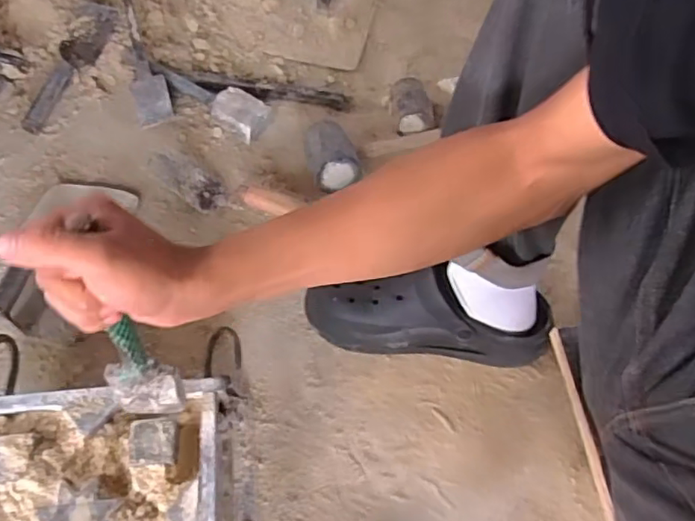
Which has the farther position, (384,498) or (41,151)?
(41,151)

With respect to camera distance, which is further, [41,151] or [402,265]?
[41,151]

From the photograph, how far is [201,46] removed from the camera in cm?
96.0

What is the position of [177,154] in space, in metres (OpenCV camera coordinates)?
(-0.242, -0.150, 0.807)

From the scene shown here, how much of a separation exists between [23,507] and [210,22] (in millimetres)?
807

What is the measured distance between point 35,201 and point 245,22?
0.479 meters

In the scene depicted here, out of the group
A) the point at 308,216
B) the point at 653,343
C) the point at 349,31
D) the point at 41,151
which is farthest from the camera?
the point at 349,31

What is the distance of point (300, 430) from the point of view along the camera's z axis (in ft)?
2.098

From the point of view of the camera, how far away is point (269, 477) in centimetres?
61.6

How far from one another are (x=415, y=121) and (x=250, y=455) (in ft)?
1.714

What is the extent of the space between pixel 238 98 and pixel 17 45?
0.392 metres

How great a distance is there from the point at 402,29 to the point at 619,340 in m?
0.776

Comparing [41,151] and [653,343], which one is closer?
[653,343]

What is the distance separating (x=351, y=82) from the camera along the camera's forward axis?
37.91 inches

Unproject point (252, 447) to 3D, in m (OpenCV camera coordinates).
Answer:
(-0.101, 0.198, 0.618)

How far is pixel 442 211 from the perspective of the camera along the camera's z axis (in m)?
0.392

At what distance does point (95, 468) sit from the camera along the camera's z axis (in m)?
0.504

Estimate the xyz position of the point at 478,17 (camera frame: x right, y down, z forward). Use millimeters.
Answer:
(252, -467, 1115)

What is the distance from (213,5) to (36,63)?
316mm

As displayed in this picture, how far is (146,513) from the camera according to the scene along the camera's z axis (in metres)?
0.484

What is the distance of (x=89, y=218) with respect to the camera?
32.7cm

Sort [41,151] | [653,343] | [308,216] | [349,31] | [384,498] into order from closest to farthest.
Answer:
[308,216]
[653,343]
[384,498]
[41,151]
[349,31]

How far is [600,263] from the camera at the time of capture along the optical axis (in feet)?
1.501
